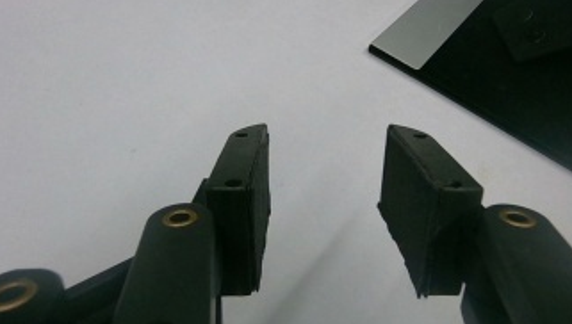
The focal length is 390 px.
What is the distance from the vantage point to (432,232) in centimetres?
8.1

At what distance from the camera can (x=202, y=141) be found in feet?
0.55

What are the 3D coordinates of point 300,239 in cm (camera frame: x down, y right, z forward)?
(2.9, 0.5, 14.4)

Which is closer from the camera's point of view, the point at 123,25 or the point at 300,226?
the point at 300,226

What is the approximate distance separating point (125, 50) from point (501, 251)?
0.19 m

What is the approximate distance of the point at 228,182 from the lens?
0.08 metres

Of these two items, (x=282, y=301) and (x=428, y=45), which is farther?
(x=428, y=45)

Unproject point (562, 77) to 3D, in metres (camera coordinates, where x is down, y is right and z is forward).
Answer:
(-0.045, 0.145, 0.197)

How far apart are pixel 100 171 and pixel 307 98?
9.4cm

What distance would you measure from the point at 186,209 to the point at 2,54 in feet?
0.55

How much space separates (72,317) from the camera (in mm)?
63

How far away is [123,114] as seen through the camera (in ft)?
0.57

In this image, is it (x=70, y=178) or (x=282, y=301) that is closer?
(x=282, y=301)

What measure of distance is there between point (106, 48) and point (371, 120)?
0.13m

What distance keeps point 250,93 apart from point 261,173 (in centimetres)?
9.3

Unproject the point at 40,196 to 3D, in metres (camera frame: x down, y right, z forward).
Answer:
(0.013, -0.093, 0.149)

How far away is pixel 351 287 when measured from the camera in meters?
0.13

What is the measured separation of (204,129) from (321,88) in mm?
60

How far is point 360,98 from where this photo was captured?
0.609 ft

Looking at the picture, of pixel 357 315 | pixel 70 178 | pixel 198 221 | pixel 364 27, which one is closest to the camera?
pixel 198 221

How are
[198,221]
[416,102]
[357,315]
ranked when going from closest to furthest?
[198,221], [357,315], [416,102]

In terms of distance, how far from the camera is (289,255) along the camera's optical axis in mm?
140

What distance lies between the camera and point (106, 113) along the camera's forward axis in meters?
0.17
